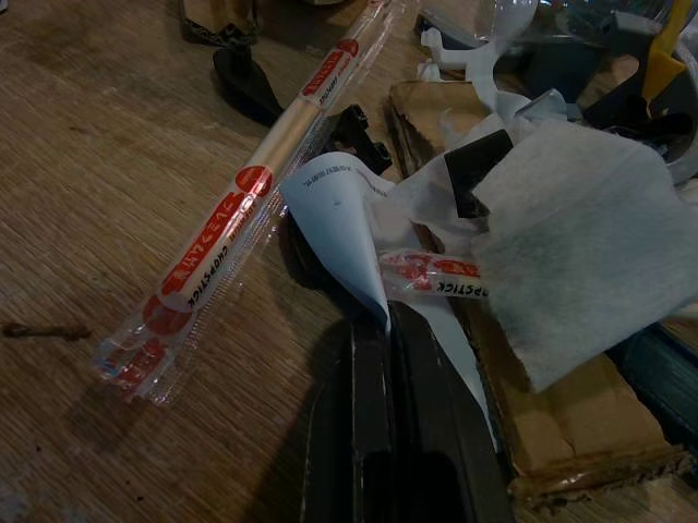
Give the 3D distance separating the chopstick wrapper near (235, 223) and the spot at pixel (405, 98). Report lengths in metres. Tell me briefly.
Roughly 0.087 metres in a straight line.
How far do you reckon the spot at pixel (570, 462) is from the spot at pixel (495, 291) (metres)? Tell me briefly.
Close to 0.040 metres.
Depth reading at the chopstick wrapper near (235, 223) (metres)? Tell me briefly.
About 0.121 metres.
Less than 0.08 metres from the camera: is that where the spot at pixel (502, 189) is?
No
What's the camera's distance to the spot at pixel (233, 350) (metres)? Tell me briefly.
About 0.111 metres from the camera.
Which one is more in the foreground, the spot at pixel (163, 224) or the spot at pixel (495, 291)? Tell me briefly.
It's the spot at pixel (495, 291).
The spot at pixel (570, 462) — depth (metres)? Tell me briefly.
It's about 0.097 metres away.
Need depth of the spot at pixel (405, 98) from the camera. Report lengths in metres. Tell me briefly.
Around 0.170 metres.
